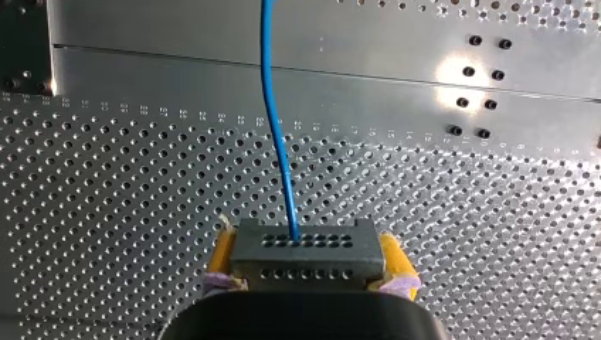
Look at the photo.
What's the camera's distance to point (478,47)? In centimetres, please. Roughly 42.6 cm.
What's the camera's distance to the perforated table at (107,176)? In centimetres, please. Roughly 46.4 cm.
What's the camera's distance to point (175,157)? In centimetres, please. Roughly 45.8 cm.
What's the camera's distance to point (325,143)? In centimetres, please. Roughly 45.6 cm.
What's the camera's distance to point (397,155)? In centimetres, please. Roughly 45.9 cm.
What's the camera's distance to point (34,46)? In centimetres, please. Roughly 41.8 cm.
